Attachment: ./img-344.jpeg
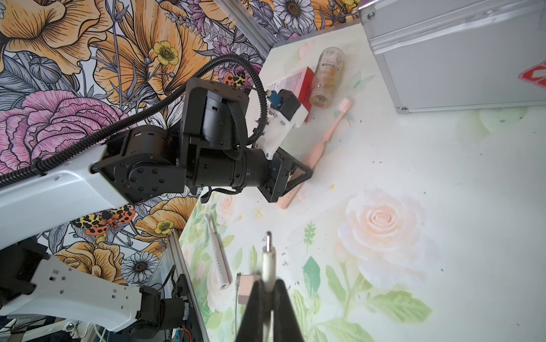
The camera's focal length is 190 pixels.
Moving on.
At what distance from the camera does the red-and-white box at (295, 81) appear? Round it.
0.42 m
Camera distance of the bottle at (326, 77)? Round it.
0.37 m
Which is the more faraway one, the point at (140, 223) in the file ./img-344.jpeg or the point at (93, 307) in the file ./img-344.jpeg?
the point at (140, 223) in the file ./img-344.jpeg
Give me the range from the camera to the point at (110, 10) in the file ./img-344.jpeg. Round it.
0.47 m
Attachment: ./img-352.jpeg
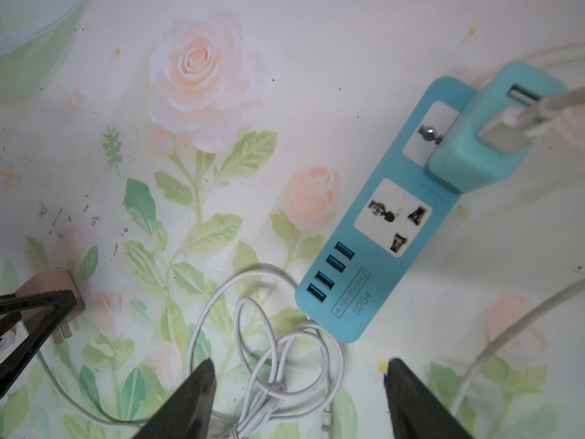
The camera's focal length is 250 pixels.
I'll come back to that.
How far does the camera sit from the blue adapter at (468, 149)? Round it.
0.10 m
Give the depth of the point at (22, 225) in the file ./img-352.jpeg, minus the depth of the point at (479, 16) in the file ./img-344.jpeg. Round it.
0.13 m
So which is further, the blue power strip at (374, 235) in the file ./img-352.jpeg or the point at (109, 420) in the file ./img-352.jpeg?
the point at (109, 420) in the file ./img-352.jpeg
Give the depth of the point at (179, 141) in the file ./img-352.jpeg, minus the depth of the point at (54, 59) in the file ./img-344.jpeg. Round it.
-0.22 m
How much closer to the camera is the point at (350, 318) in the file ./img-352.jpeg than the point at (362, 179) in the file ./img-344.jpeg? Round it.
0.14 m
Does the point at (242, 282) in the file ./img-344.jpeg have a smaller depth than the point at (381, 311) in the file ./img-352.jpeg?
no
